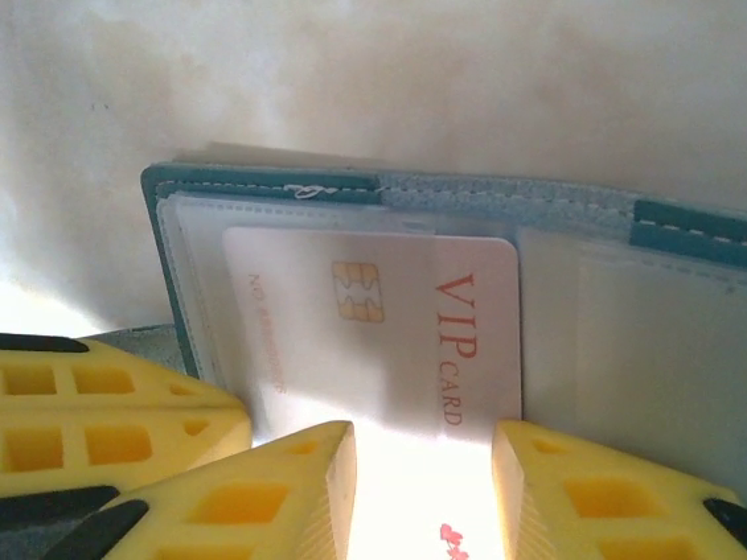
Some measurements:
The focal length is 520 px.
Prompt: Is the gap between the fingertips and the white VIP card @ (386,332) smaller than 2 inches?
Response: Yes

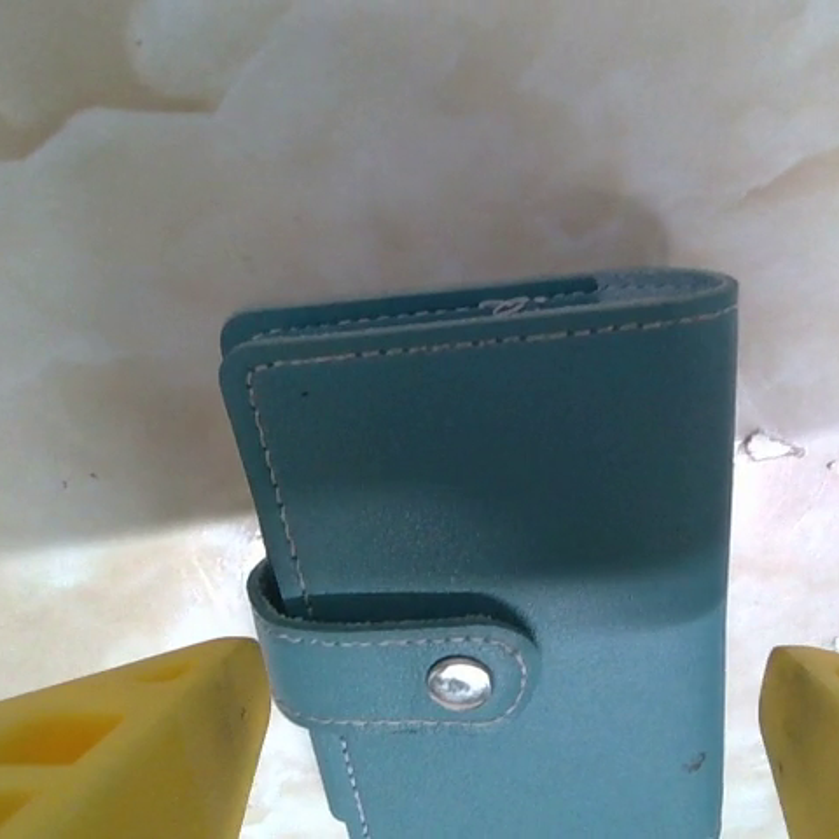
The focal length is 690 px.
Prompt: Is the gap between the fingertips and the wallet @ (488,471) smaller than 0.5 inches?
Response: No

